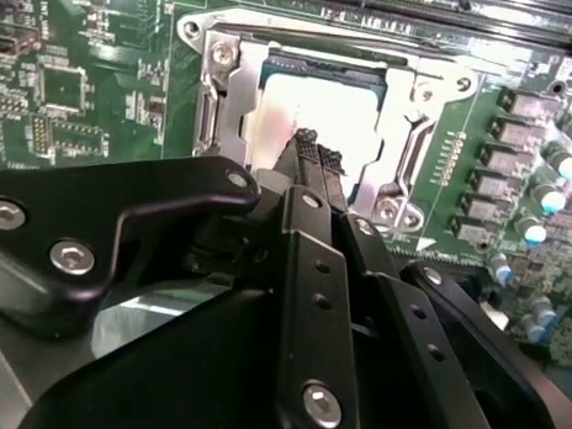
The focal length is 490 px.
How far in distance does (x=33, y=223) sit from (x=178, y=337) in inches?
1.10

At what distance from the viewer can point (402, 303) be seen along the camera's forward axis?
0.094m

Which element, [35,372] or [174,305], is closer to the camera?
[35,372]

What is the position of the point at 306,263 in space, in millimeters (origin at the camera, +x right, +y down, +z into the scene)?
(4, 9, 91)

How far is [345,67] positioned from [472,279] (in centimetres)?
10.2

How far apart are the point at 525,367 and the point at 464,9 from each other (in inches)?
4.34

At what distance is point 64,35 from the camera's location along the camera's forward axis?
0.164 m

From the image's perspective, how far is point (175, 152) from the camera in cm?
18.5

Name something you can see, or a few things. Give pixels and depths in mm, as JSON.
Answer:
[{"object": "cpu", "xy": [274, 117], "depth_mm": 169}]

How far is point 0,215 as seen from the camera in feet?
0.234

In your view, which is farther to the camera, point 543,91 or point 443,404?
point 543,91

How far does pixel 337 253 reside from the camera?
100 mm

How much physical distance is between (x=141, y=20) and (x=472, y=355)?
14.1cm

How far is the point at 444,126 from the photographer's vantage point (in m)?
0.176

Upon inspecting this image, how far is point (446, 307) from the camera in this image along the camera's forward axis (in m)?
0.109

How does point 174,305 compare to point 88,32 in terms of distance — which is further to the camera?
point 174,305

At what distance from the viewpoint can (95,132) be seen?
0.600 ft

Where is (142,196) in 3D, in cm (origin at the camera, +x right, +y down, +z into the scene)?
(-2.7, -0.3, 9.0)
